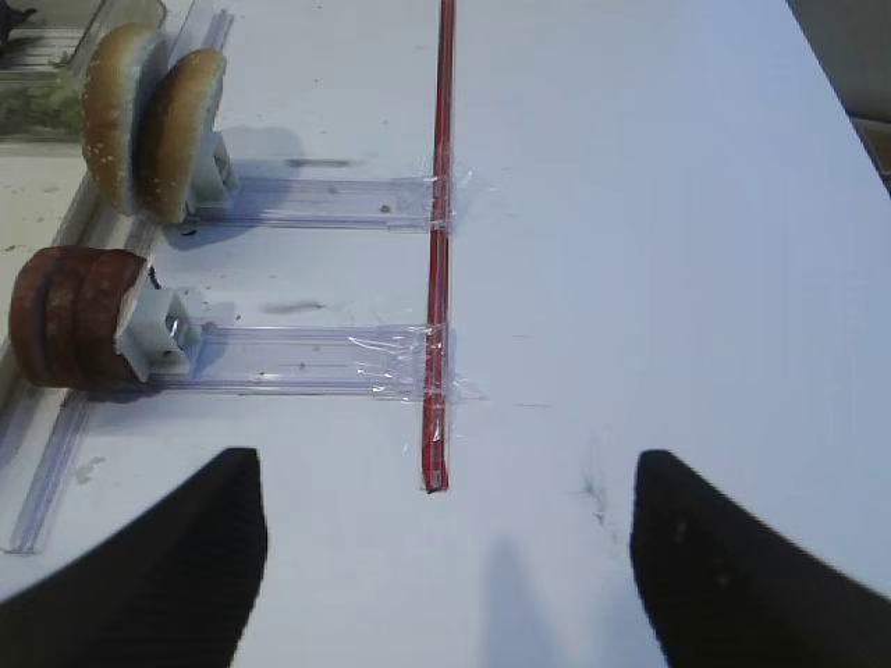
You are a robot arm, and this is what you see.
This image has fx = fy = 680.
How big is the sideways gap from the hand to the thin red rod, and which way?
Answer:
My estimate is 0.2 cm left.
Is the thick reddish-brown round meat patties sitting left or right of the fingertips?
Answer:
The answer is left.
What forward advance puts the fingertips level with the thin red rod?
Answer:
29.6 cm or so.
